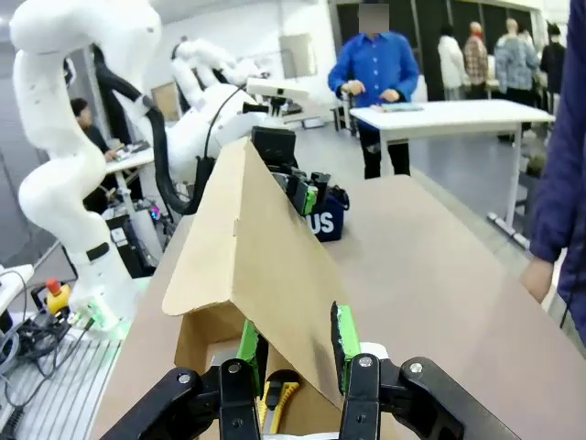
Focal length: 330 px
Prompt: What's the z-distance of the knife at <279, 395> from the camera? (in cm)
Response: 33.0 centimeters

Prompt: Where along the depth axis is the spot at <301, 392>, counting from the camera? (in cm)
Response: 33.1 centimeters

Prompt: Report the depth value at the spot at <292, 185>. (in cm)
Response: 37.8 centimeters

